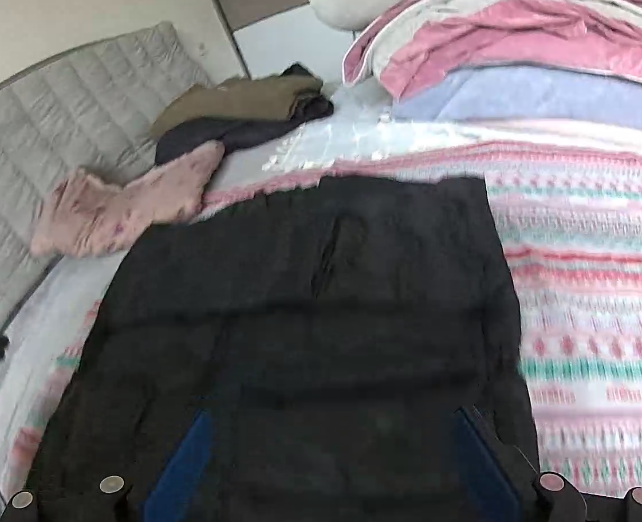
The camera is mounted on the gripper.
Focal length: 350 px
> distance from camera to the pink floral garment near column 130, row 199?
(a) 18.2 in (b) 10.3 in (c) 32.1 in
(c)
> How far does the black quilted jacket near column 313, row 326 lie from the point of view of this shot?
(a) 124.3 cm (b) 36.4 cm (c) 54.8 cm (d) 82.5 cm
(b)
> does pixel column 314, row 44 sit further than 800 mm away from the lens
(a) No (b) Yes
(b)
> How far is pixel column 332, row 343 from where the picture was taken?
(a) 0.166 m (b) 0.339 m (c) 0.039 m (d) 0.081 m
(b)
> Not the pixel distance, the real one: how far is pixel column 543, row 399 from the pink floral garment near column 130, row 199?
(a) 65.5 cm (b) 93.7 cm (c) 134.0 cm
(b)
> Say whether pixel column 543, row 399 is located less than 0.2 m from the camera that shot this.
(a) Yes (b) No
(b)
